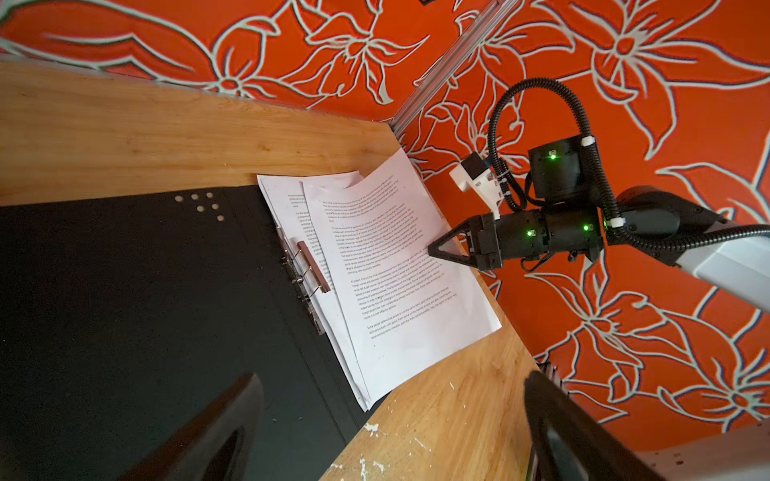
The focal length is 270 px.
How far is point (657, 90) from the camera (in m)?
0.492
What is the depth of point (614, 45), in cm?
51.3
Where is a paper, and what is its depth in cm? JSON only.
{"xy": [418, 311], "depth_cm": 43.9}
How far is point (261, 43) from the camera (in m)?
0.400
